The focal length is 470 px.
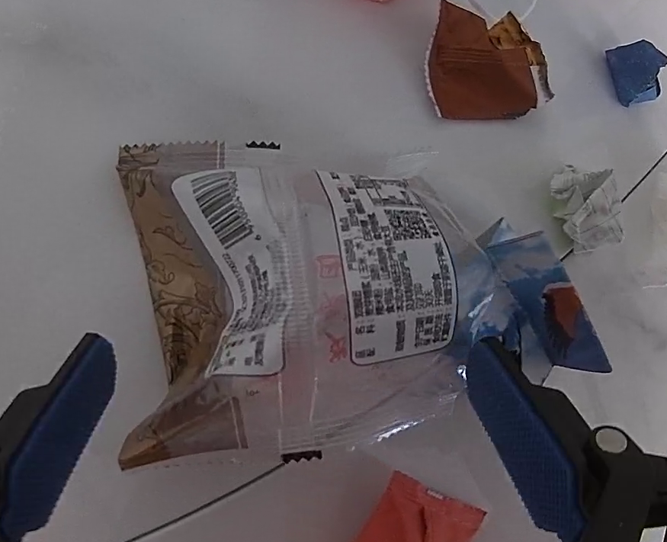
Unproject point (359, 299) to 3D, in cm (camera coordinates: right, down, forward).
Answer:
(0.6, 0.6, 10.5)

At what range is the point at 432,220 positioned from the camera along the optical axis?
0.394 ft

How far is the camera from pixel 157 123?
0.485 feet

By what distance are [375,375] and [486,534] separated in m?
0.117

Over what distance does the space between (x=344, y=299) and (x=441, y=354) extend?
1.20 inches

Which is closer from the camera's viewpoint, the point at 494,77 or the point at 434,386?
the point at 434,386

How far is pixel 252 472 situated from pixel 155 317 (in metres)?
0.060

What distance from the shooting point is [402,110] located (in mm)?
178

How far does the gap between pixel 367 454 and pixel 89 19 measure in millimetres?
192

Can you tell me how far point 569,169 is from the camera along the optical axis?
0.199 metres

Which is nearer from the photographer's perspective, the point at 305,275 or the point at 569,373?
the point at 305,275

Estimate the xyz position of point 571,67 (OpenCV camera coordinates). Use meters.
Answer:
(0.134, -0.107, 0.219)

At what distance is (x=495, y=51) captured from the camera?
0.174m

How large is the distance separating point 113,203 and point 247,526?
0.383 ft

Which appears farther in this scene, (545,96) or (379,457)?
(545,96)

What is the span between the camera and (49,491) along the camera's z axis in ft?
0.229

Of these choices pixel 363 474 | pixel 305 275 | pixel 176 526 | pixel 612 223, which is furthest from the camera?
pixel 612 223

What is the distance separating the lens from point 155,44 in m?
0.151

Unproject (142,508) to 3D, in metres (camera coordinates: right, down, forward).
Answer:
(-0.059, 0.079, 0.131)

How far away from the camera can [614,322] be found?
0.660 feet

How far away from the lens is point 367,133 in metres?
0.172

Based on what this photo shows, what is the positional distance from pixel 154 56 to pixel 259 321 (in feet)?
0.364

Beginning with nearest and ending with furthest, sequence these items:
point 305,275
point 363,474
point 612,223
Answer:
point 305,275 → point 363,474 → point 612,223
